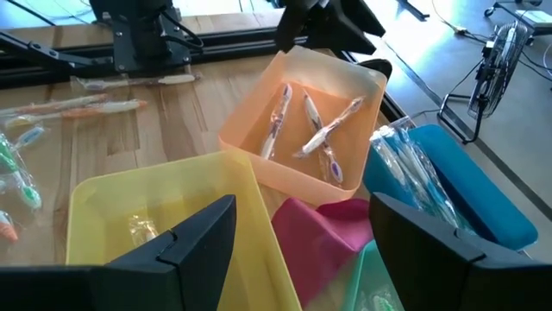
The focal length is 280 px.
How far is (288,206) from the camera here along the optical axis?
32.7cm

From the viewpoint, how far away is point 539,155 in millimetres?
1712

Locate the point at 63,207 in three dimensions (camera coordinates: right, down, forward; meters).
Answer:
(-0.265, 0.064, 0.335)

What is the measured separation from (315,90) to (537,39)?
3422 mm

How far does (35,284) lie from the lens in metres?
0.034

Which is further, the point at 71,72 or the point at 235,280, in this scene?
the point at 71,72

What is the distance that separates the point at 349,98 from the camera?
506mm

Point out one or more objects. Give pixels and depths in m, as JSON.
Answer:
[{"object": "blue bin", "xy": [414, 176], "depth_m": 0.353}, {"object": "orange bin", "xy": [307, 130], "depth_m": 0.454}]

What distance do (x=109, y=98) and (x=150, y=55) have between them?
0.103 meters

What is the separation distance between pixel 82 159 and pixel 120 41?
0.248 metres

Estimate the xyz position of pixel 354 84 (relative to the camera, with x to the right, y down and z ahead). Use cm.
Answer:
(12.8, -12.4, 49.2)

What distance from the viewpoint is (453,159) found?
38.7 centimetres

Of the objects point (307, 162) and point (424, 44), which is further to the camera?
point (424, 44)

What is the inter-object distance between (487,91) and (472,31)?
151.9 centimetres

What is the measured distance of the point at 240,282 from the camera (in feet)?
1.002

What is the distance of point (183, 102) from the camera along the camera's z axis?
1.524ft

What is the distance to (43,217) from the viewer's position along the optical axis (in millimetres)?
325

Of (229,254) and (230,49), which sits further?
(230,49)
